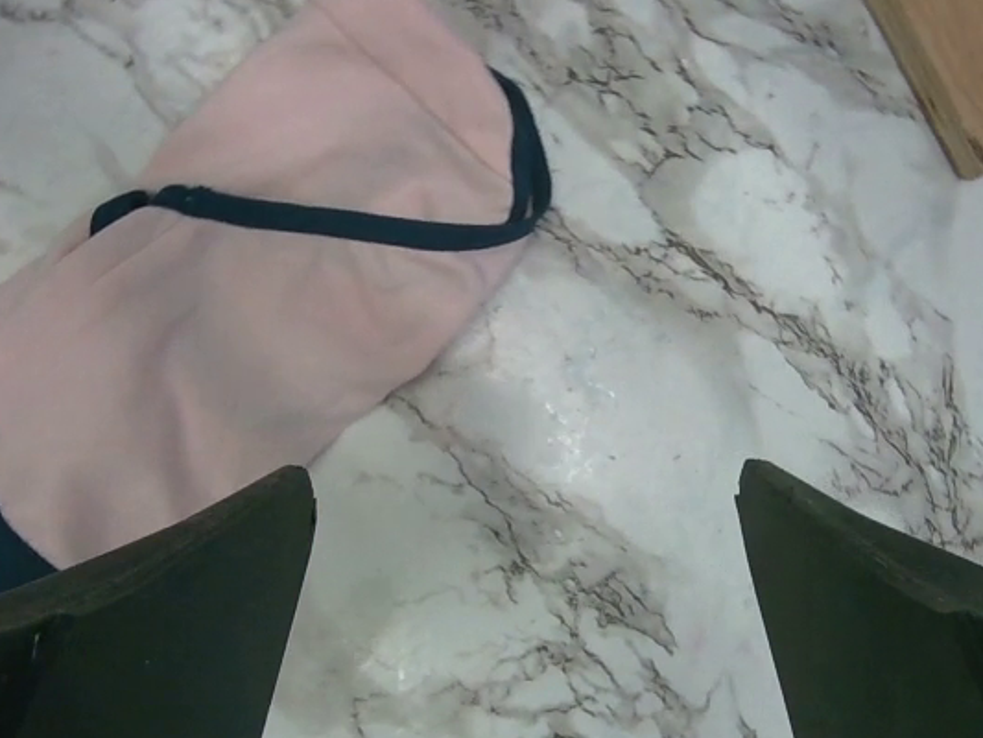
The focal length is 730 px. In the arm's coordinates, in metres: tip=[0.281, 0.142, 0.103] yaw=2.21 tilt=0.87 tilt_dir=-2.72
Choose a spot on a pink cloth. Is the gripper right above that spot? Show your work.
Pink cloth: pixel (176, 357)
Spot straight below the gripper: (466, 437)
Error right in the image ≈ -0.082 m
Error up in the image ≈ 0.027 m
Image right, in the arm's axes = (cos(yaw), sin(yaw)) = (cos(2.21), sin(2.21)) = (-0.597, 0.803)
Image up, in the arm's axes = (-sin(yaw), cos(yaw)) = (-0.803, -0.597)
Move = error right × image right + error up × image up = -0.082 × (-0.597, 0.803) + 0.027 × (-0.803, -0.597) = (0.027, -0.082) m
New position = tip + move = (0.281, 0.142) + (0.027, -0.082) = (0.308, 0.060) m
Length of the move = √(0.027² + (-0.082)²) = 0.086 m
Lined up (within 0.02 m)? 0.086 ≥ 0.02, so no
